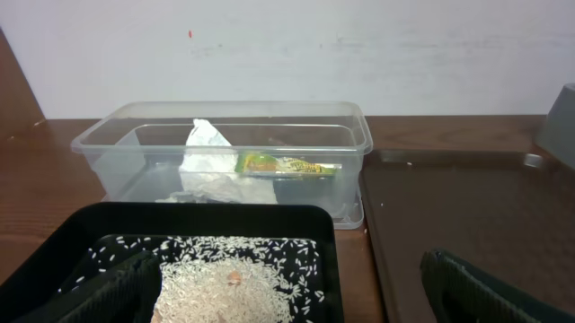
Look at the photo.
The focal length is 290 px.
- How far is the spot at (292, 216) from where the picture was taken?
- about 0.313 m
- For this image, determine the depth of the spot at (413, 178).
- about 0.415 m
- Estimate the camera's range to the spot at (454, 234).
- about 0.322 m
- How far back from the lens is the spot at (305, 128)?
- about 0.429 m
